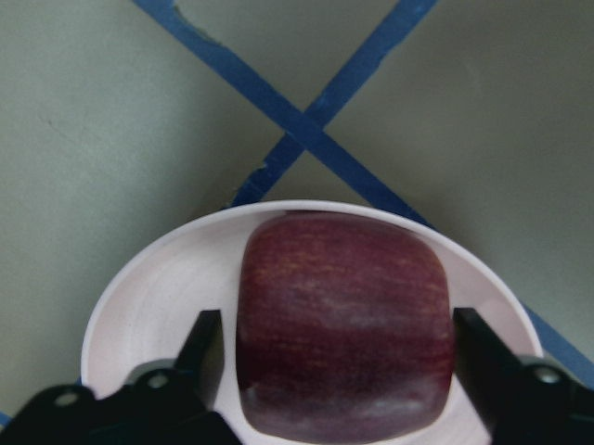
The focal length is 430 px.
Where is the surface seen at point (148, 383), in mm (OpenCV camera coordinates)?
(-36, 37, 99)

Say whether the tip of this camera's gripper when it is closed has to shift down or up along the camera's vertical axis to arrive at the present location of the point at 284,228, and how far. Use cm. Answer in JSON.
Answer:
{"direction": "up", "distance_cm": 3.6}

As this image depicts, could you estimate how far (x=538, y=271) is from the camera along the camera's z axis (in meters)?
0.182

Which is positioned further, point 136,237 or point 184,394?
point 136,237

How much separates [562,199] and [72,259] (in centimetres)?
20.9

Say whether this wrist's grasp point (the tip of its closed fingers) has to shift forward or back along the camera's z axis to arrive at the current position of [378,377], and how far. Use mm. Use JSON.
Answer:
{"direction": "back", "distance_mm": 42}

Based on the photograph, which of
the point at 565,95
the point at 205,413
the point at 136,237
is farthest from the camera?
the point at 136,237

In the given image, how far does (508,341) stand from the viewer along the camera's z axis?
17.7 centimetres

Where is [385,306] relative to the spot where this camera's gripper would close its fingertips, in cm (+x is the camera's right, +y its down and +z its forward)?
(1.1, -1.5, -4.0)

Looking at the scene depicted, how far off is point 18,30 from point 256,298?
0.445ft

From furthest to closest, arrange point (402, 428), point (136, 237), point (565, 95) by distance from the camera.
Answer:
point (136, 237) → point (565, 95) → point (402, 428)

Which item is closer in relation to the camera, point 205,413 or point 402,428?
point 205,413

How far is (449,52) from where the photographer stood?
0.152 meters

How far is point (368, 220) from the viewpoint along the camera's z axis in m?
0.139

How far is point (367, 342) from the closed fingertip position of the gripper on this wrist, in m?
0.043

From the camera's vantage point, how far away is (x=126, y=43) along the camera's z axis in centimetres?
15.8

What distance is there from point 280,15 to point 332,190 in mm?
67

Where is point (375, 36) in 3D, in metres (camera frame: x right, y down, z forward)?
(0.025, -0.064, 0.151)

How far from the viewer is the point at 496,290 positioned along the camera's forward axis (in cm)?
16.7

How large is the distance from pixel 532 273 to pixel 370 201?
2.99 inches

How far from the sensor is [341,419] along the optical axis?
120 millimetres

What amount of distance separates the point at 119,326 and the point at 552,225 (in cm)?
18.6

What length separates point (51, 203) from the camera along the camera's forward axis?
186 mm

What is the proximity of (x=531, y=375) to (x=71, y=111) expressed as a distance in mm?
178

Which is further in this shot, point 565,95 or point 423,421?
point 565,95

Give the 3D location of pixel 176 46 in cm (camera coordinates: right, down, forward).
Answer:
(-4.6, -6.3, 15.7)

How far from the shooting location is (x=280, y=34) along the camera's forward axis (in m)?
0.153
